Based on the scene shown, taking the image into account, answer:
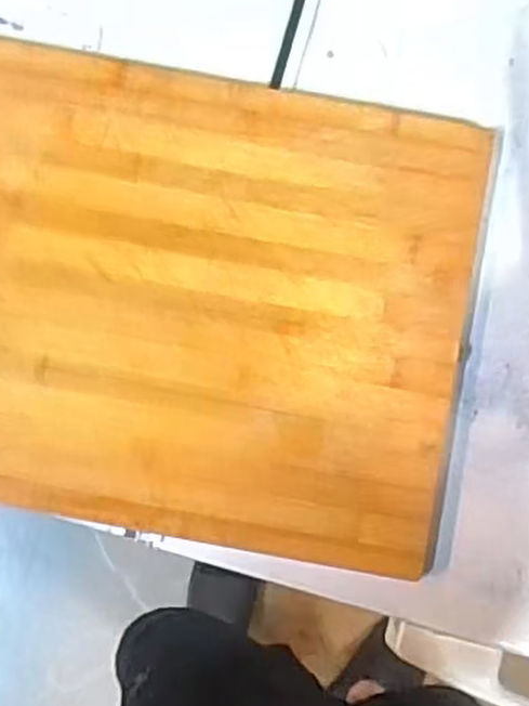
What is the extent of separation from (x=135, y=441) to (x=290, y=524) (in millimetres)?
121

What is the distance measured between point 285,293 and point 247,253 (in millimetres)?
39

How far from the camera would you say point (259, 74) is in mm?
638

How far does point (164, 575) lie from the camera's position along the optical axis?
4.759 ft

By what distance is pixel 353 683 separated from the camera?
4.579ft

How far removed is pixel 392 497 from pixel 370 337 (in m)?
0.11

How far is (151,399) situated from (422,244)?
21.7 cm

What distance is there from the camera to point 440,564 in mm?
602

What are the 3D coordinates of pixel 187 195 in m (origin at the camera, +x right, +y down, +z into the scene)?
(-0.055, -0.110, 0.604)

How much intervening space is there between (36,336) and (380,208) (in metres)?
0.26

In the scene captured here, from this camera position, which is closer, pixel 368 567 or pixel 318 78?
pixel 368 567

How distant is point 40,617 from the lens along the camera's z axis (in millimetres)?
1433

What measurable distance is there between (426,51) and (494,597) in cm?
40.5

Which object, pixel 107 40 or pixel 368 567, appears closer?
pixel 368 567

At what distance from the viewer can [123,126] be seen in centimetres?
60.8

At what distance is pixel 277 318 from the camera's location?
59.8 centimetres

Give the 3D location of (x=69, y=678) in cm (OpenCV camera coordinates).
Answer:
(-34.2, 57.2, 142.3)

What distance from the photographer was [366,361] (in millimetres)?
598

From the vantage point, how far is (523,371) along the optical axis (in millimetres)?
622

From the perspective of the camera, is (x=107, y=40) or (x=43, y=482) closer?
(x=43, y=482)

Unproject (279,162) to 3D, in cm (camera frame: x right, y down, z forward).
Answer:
(1.0, -13.3, 61.1)
